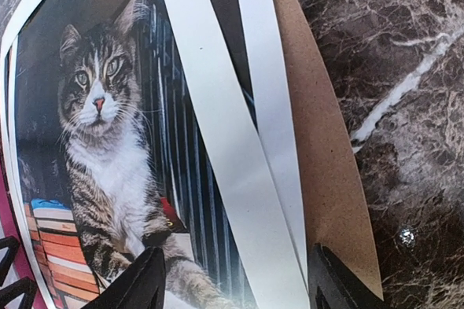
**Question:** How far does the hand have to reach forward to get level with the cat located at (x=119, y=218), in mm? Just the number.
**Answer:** 47

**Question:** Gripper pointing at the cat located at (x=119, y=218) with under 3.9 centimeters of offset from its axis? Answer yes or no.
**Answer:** No.

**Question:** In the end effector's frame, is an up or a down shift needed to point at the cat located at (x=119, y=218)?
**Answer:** down

